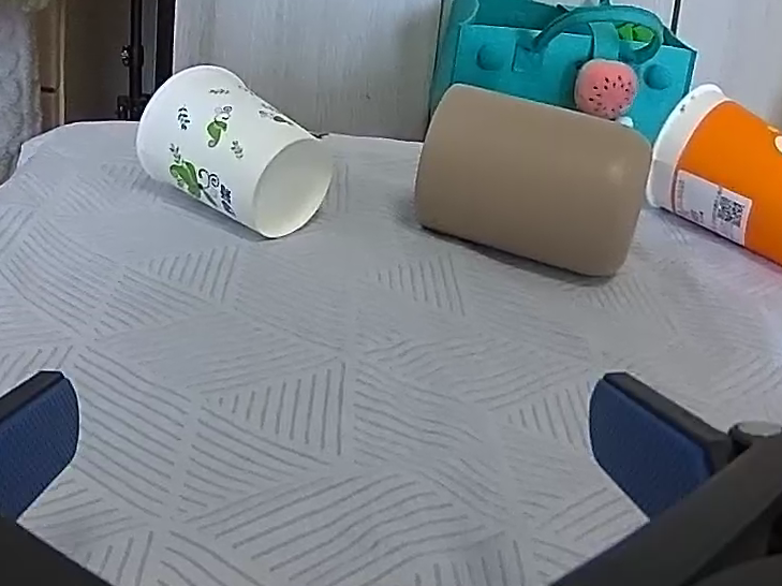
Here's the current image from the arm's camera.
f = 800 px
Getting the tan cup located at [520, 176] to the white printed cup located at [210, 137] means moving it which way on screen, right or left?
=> left
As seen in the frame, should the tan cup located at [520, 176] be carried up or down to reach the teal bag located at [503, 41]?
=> up
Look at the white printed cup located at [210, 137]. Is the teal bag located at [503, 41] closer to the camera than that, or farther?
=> farther
